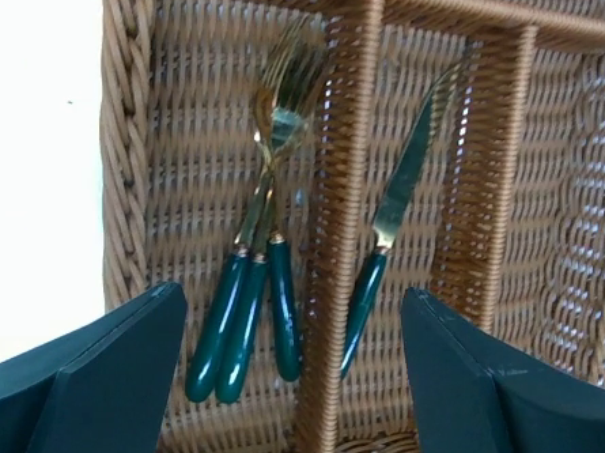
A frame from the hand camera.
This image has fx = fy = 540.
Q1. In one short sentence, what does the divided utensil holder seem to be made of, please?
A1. It seems to be made of woven brown wicker or a similar wicker-like material.

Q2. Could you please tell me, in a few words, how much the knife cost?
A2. The photo can't show its price.

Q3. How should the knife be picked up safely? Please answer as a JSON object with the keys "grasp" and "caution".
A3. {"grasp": "Hold it firmly by the handle", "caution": "Keep the blade pointed away from people and avoid touching its edge"}

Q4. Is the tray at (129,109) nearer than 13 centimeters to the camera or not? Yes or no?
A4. no

